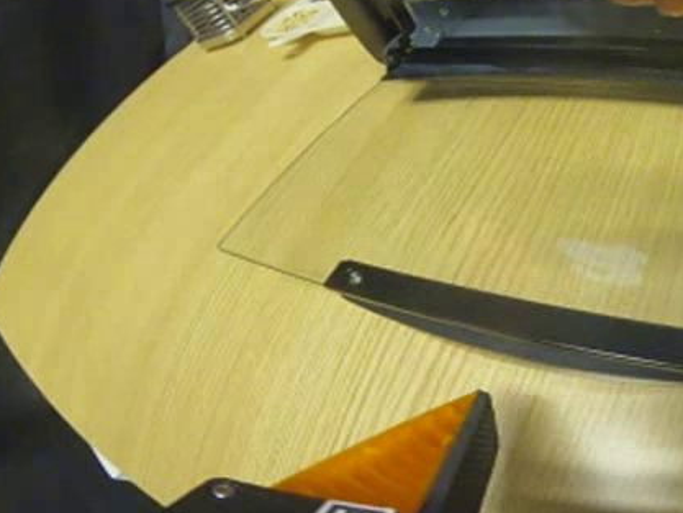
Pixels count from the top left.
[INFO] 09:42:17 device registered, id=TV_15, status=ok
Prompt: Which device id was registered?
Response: TV_15

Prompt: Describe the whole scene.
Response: A light wood-grain surface with a curved edge fills most of the view, with dark areas beyond it. A clear panel with a black bar along one edge extends over it from a dark object at the top right. A wire rack and a whitish item sit near the top, and a black and orange gripper part shows at the bottom.

Prompt: Of the wooden counter @ (189, 299) and pixel (562, 295), which sits deeper in the scene?
Response: The wooden counter @ (189, 299), by depth.

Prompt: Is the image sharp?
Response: No, it looks soft and a little blurry, with low fine detail.

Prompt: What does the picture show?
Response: It shows a wood-grain surface with a clear panel attached to a dark object above it, seen from a gripper's camera.

